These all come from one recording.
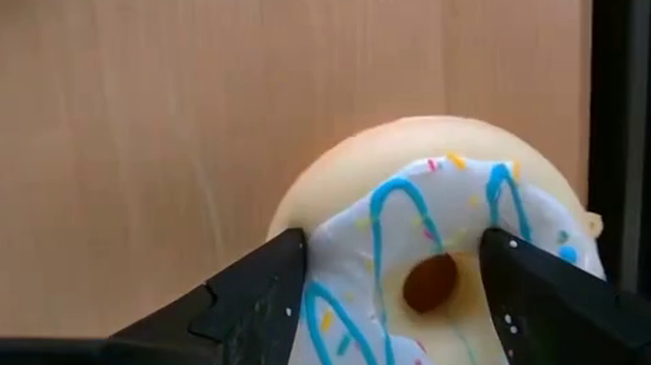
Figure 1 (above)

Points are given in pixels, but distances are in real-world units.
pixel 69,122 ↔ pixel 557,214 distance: 4.4in
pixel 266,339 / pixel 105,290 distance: 2.4in
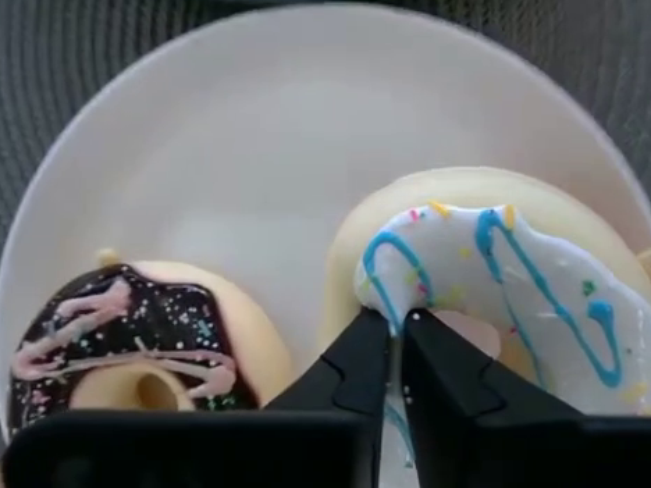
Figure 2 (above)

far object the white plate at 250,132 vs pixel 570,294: the white plate at 250,132
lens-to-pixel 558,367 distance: 4.0in
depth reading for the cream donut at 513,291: 4.0in
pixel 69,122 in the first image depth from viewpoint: 4.1in
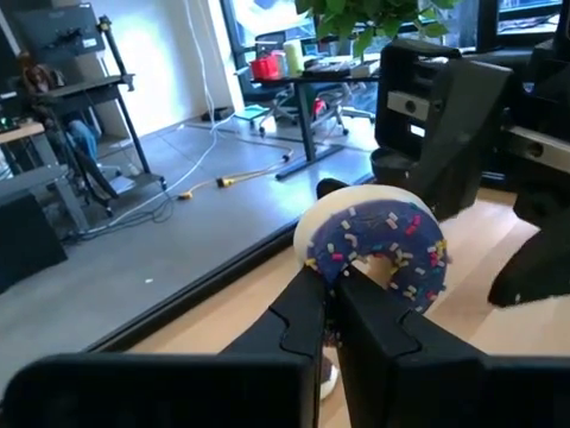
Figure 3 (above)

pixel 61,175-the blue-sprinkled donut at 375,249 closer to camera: the blue-sprinkled donut at 375,249
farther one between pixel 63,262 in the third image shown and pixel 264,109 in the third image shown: pixel 264,109 in the third image shown
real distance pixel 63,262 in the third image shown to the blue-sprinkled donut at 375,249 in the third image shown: 110.1in
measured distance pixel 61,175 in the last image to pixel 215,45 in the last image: 144.8in
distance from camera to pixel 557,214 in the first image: 3.9in
